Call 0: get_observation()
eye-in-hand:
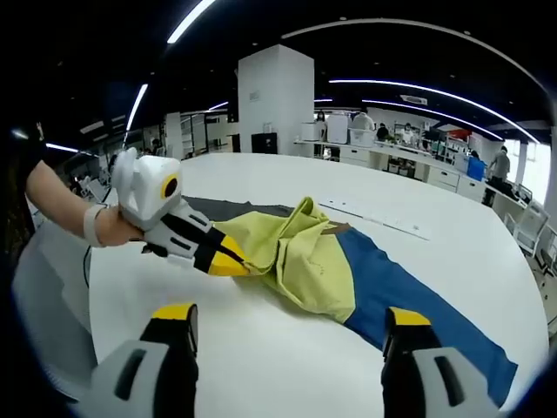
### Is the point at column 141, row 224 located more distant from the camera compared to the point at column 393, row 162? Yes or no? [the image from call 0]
No.

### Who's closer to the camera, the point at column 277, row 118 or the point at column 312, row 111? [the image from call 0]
The point at column 277, row 118.

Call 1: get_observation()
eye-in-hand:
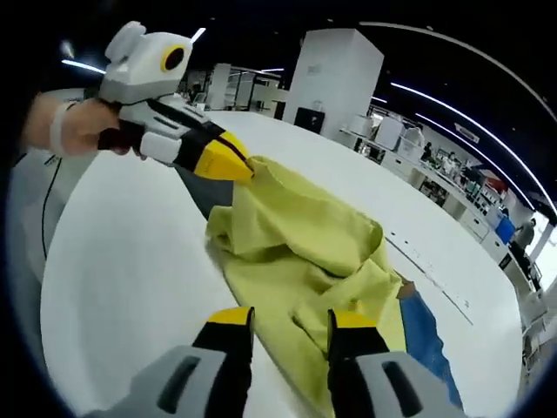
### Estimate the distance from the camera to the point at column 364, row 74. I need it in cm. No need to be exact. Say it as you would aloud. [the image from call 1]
Two hundred two centimetres.

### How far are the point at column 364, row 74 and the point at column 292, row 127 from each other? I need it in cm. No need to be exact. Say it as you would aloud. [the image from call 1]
Two hundred thirty-one centimetres.

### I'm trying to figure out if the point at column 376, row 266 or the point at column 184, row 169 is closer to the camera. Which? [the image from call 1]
The point at column 376, row 266.

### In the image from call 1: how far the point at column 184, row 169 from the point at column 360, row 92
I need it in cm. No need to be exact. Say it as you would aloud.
Three hundred five centimetres.

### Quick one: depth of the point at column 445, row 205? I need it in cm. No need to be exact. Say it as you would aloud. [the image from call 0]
Forty-nine centimetres.

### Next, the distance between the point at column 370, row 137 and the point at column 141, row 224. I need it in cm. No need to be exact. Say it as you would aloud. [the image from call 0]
Two hundred forty-nine centimetres.

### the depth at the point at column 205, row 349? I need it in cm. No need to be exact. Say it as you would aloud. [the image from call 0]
Fifteen centimetres.

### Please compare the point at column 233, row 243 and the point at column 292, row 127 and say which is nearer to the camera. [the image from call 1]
The point at column 233, row 243.

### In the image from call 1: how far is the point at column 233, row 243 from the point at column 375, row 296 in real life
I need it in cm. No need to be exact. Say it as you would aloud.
Fifteen centimetres.

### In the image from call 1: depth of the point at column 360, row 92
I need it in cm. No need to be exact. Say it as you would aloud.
Two hundred twenty-two centimetres.

